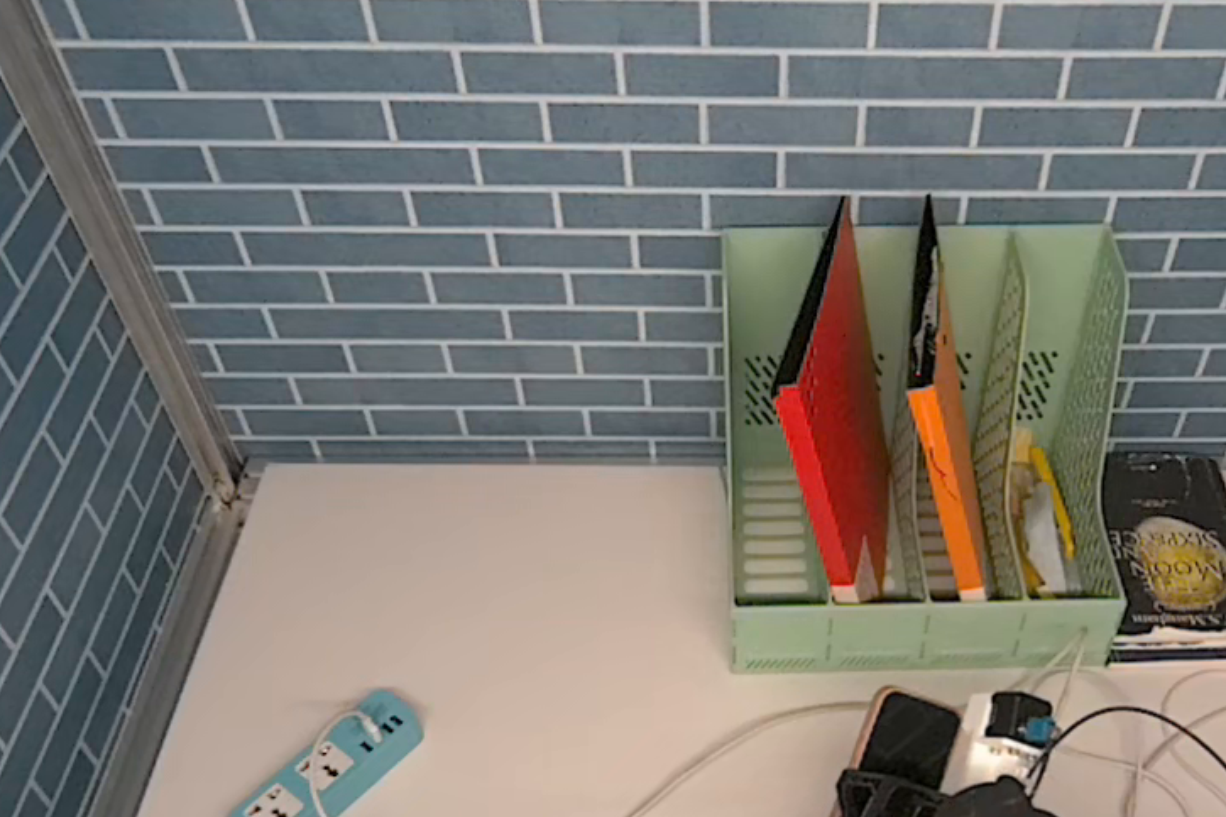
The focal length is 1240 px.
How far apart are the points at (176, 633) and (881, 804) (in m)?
0.745
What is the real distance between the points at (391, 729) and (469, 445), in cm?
36.1
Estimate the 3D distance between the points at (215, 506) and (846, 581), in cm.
68.3
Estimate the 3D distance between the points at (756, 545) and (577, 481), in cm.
19.7
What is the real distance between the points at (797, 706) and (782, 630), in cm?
7.4
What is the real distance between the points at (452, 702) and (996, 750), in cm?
49.2
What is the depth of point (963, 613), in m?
1.021
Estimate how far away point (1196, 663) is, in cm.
108.3
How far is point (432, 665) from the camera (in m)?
1.079
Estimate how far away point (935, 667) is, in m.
1.066
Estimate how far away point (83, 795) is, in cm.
103.9
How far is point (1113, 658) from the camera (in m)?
1.080
